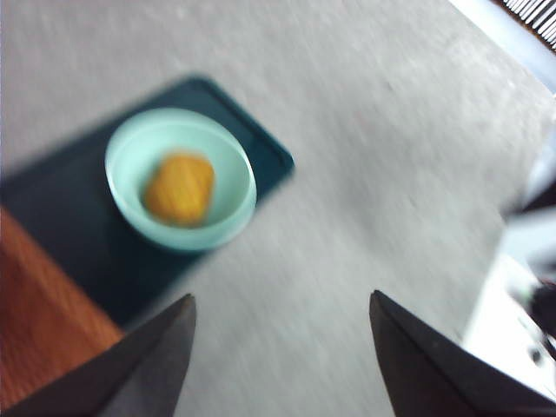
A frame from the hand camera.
- Report x, y, z in m for the yellowish fruit, relative to the camera, with axes x right, y up, z forward.
= [-0.092, 0.018, 0.346]
